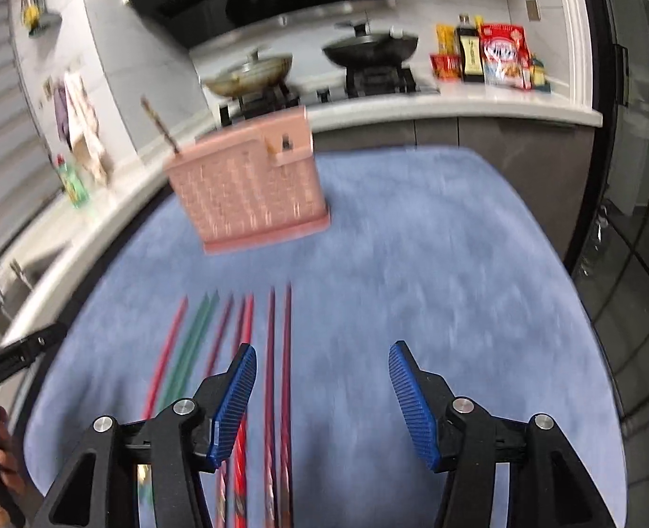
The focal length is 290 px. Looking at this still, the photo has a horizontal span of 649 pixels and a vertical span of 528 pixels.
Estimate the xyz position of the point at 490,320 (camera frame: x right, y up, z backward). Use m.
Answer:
(0.146, -0.048, -0.223)

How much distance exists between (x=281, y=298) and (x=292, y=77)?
3.771 feet

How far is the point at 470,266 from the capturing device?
0.275 meters

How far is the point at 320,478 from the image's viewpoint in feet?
0.525

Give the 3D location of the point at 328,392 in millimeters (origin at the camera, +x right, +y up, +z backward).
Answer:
(3, -99, -211)

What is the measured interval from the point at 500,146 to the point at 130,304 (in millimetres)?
904

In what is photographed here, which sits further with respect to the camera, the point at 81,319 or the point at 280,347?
the point at 81,319

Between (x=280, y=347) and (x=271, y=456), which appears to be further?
(x=280, y=347)

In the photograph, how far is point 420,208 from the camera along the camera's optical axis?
14.39 inches

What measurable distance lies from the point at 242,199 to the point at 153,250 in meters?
0.229

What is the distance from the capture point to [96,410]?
221 millimetres

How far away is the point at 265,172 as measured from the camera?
1.044 feet

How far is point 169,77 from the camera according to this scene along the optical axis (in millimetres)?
862

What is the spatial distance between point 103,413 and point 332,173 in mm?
497

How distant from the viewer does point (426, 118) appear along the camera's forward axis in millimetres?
641

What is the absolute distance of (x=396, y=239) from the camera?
32.9cm

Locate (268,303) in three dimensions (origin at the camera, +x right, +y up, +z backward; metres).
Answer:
(-0.058, -0.040, -0.296)

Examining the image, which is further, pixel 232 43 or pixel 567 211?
pixel 232 43

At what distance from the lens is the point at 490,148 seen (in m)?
0.663

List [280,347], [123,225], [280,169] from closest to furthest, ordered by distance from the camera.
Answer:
1. [280,347]
2. [280,169]
3. [123,225]

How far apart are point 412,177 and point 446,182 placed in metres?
0.056

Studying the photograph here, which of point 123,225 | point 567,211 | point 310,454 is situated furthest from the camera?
point 567,211

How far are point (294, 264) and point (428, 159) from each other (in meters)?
0.327
